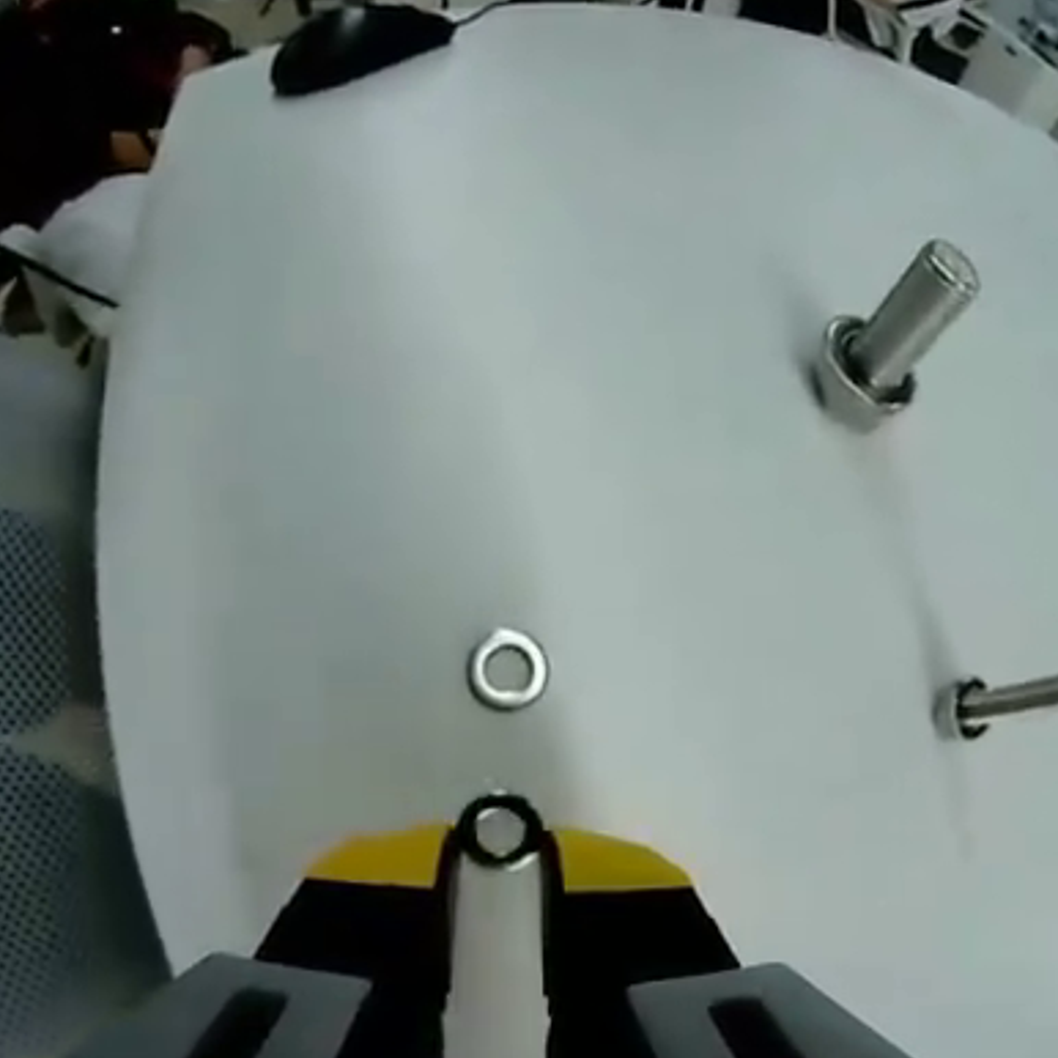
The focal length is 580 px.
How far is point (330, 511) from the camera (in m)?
0.152
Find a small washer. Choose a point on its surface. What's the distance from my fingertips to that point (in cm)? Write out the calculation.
Where the fingertips would meet: at (490, 844), depth ~ 12.5 cm
Small washer: at (505, 642), depth ~ 14.0 cm
Ahead = object depth - fingertip depth = 14.0 - 12.5 = 1.5 cm
Right of the fingertips ~ 0.4 cm
Down from the fingertips ~ -4.6 cm
Total distance = sqrt(ahead**2 + right**2 + down**2) = sqrt(1.5**2 + 0.4**2 + (-4.6)**2) = 4.9 cm
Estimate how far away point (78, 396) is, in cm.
17.0
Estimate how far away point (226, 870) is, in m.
0.127
